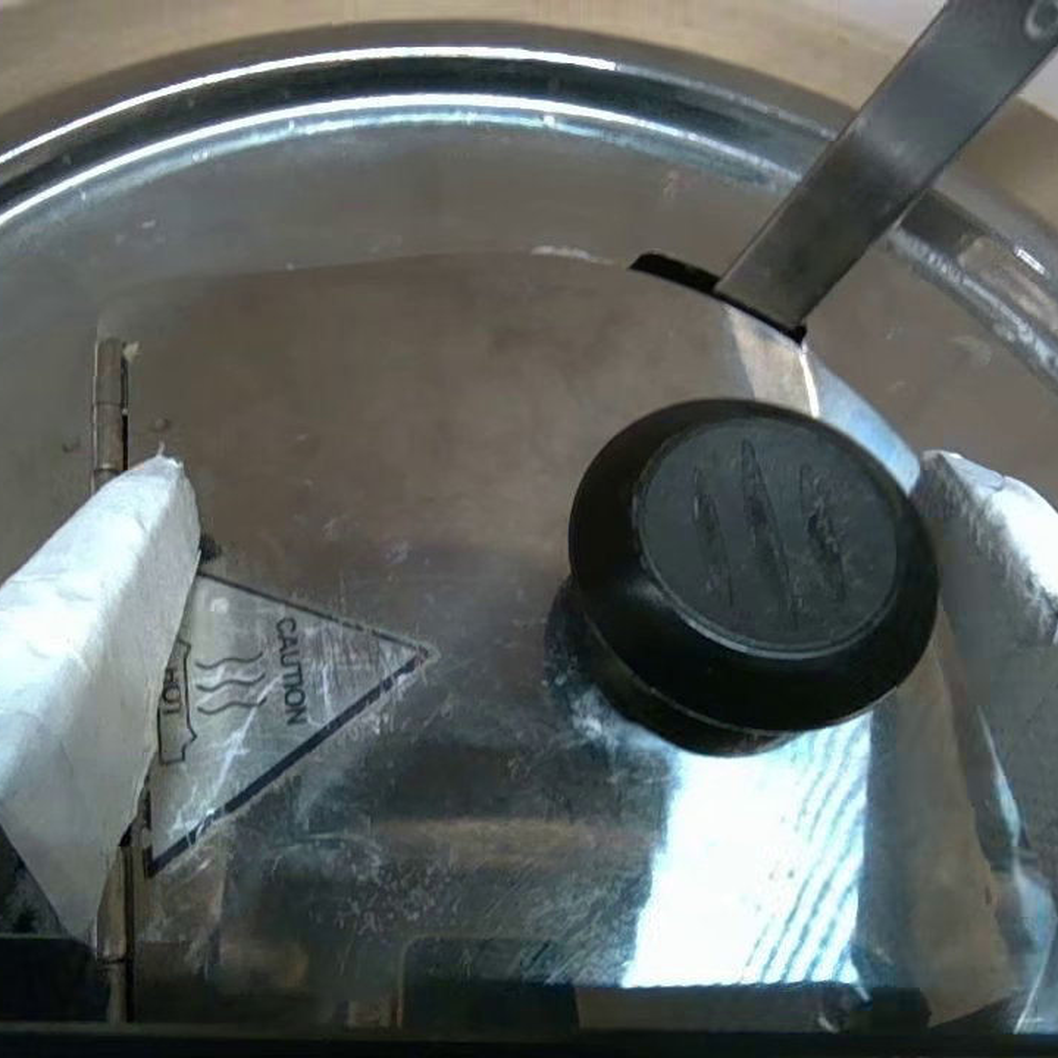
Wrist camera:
<question>Roughly where is the ladle handle relative to the camera, in centimetres? Use x right, y down, z forward for the axes and give x, y, z.</question>
<answer>[6.0, -5.8, 14.0]</answer>
<question>How many centimetres is the hinge from the camera along each axis? The axes are x right, y down, z forward; give signed x, y, z.</question>
<answer>[-5.5, -2.1, 14.4]</answer>
<question>Estimate the offset from the camera to the black knob in centimetres, expressed along x right, y down, z forward.</question>
<answer>[3.1, 0.4, 10.7]</answer>
